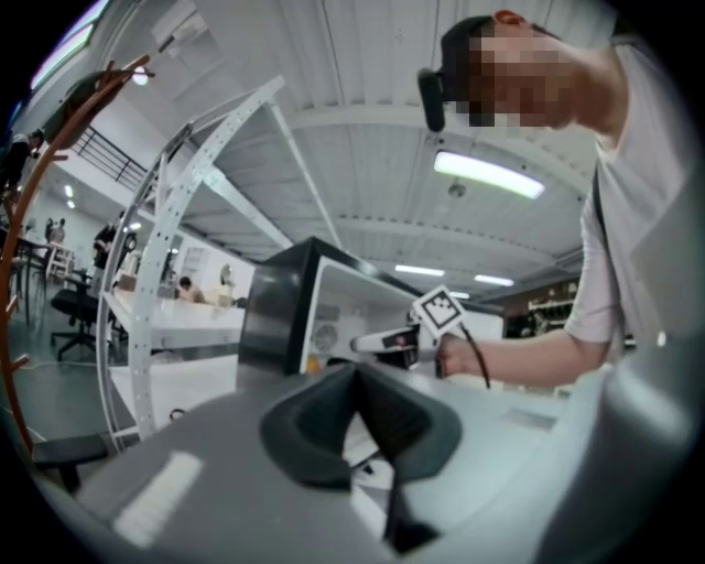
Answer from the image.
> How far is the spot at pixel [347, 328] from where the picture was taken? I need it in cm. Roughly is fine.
Around 53 cm
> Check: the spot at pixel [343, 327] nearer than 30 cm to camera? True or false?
False
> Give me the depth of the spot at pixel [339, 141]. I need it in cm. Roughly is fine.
Around 145 cm
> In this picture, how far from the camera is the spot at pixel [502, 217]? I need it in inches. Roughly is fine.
Around 77 in
